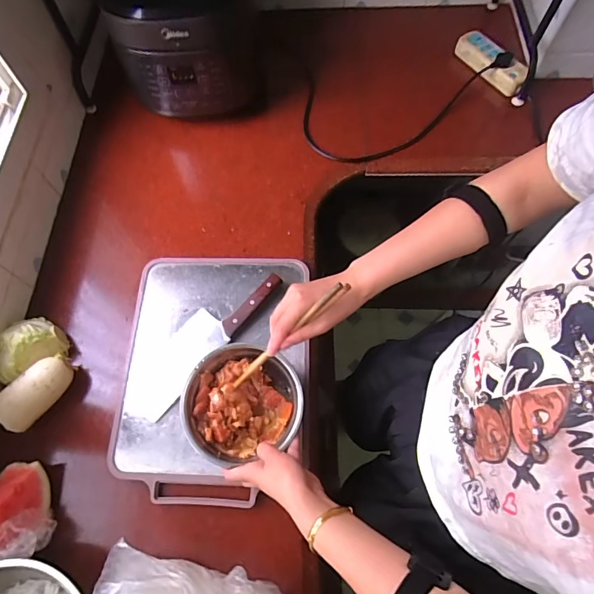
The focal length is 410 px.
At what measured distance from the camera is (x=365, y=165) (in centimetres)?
80.9

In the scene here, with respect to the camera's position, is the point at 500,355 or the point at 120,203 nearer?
the point at 500,355

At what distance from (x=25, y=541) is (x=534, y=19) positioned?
141.5 centimetres

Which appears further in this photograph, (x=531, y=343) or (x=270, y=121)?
(x=270, y=121)

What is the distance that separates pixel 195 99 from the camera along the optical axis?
0.752 metres

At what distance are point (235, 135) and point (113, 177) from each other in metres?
0.259

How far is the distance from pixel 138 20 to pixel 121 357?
0.535m

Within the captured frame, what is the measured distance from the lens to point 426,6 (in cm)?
100.1

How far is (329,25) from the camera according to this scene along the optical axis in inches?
38.36

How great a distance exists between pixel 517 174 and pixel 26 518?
28.11 inches

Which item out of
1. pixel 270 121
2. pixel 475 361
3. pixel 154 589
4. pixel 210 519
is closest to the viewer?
pixel 475 361

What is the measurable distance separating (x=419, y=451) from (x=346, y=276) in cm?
20.6

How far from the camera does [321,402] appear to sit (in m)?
0.954

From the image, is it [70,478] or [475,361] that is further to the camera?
[70,478]

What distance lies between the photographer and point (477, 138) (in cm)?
90.9

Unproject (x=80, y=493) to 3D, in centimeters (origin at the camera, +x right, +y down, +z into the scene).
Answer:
(-31.1, 28.0, 57.3)

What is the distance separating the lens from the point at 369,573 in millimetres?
377

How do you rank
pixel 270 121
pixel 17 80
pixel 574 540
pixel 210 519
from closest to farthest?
pixel 574 540
pixel 210 519
pixel 17 80
pixel 270 121

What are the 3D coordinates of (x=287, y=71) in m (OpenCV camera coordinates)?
(-0.024, -0.494, 0.890)

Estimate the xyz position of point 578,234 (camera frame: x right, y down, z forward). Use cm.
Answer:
(17.7, -4.0, 26.8)

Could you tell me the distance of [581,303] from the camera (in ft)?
0.803

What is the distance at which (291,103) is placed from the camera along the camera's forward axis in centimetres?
86.2

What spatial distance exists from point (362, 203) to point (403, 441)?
89.6cm
